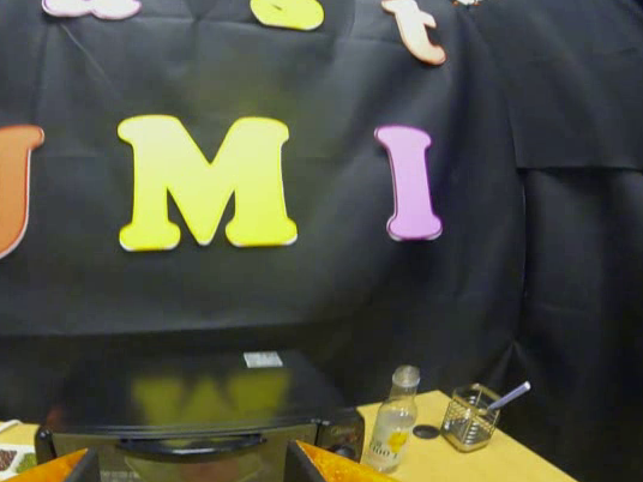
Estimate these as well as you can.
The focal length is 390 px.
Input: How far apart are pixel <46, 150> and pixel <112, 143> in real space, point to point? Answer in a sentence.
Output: The actual distance between pixel <46, 150> and pixel <112, 143> is close to 13.0 cm.
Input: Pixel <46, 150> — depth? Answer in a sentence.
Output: The picture puts pixel <46, 150> at a depth of 56.2 cm.
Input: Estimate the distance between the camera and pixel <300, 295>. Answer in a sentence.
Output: The z-distance from the camera to pixel <300, 295> is 76.7 cm.
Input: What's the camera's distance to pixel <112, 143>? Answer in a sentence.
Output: The estimated depth of pixel <112, 143> from the camera is 62.4 cm.
